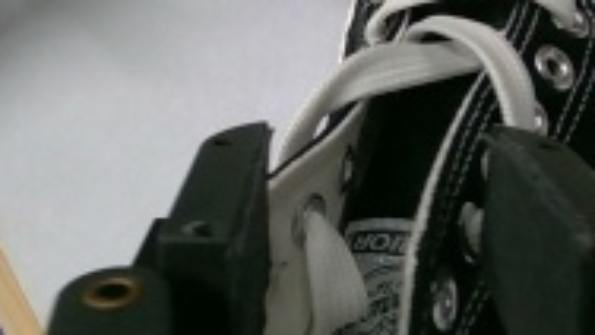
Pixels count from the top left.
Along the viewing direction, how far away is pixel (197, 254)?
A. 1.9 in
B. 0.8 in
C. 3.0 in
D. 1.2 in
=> C. 3.0 in
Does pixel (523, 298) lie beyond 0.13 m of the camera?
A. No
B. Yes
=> A. No
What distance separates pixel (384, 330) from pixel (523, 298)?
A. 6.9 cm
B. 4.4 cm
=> B. 4.4 cm
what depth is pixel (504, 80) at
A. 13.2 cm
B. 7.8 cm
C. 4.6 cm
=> A. 13.2 cm
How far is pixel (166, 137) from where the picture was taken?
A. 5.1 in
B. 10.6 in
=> B. 10.6 in
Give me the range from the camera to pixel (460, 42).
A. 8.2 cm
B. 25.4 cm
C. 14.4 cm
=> C. 14.4 cm
